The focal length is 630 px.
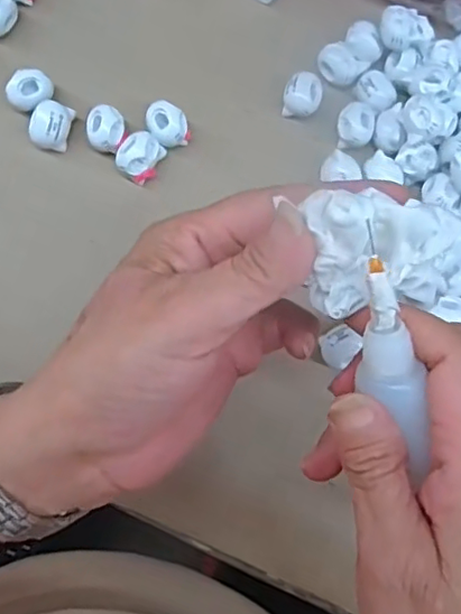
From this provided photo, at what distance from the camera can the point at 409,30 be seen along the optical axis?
35.3cm

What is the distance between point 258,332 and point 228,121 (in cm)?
16.0

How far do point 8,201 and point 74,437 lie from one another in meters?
0.19

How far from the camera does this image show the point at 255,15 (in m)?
0.39

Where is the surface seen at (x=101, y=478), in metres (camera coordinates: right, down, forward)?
(-0.045, 0.059, 0.227)

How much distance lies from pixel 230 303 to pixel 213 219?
3.5 centimetres

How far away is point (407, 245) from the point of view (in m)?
0.21

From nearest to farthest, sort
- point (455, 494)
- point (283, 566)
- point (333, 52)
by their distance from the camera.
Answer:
point (455, 494) < point (283, 566) < point (333, 52)

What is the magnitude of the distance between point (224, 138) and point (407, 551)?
25.0cm

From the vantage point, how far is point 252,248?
212 mm

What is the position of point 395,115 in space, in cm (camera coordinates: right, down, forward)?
(9.5, -11.0, 35.5)

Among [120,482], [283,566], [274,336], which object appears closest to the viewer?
[120,482]

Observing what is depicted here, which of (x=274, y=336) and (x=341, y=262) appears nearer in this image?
(x=341, y=262)

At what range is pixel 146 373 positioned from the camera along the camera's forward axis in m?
0.20

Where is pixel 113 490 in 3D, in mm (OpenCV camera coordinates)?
(-42, 65, 233)

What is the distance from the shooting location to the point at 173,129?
0.34 meters

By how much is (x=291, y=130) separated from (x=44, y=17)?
6.67 inches

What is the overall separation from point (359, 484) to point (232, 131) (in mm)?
231

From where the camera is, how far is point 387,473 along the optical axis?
0.667 ft

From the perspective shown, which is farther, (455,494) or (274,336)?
(274,336)

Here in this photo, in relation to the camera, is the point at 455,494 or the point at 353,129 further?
the point at 353,129

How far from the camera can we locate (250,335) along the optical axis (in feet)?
0.85

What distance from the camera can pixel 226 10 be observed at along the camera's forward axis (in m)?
0.39
